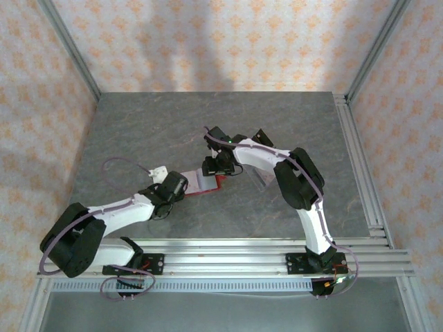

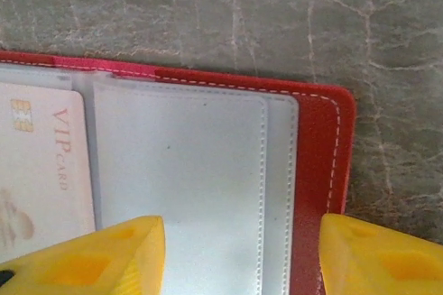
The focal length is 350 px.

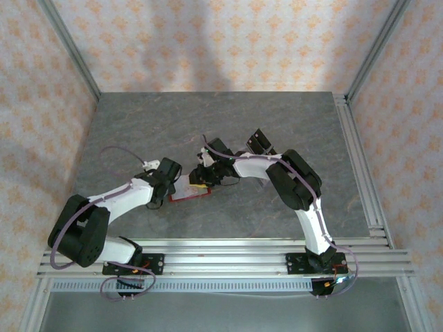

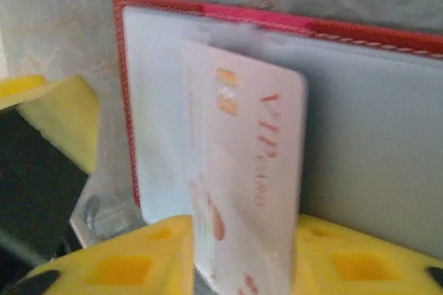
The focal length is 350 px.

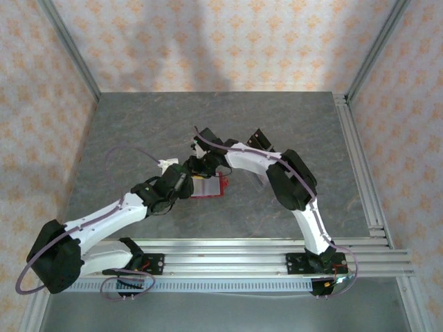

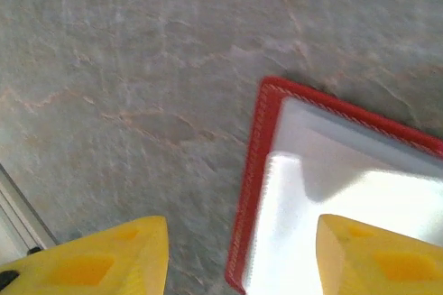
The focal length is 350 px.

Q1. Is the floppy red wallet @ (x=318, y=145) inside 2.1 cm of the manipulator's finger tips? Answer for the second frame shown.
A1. no

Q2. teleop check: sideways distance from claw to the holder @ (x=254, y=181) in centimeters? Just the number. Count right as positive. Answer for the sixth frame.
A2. 0.6

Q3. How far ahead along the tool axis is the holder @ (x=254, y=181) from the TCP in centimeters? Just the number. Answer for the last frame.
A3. 4.4

